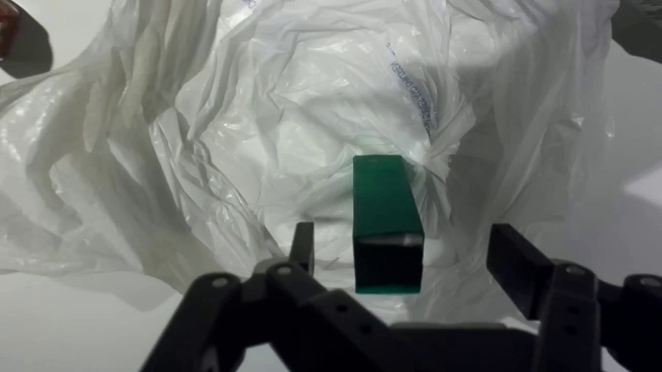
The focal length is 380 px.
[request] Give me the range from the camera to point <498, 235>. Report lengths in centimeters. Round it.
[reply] 15 centimeters.
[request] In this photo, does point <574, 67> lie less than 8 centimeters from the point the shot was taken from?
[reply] No.
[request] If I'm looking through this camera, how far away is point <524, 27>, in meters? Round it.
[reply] 0.21 meters.
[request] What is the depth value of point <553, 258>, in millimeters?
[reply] 313 millimeters.
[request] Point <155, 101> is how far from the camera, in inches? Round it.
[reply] 10 inches.
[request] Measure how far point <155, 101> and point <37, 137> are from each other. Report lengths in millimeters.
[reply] 73 millimeters.
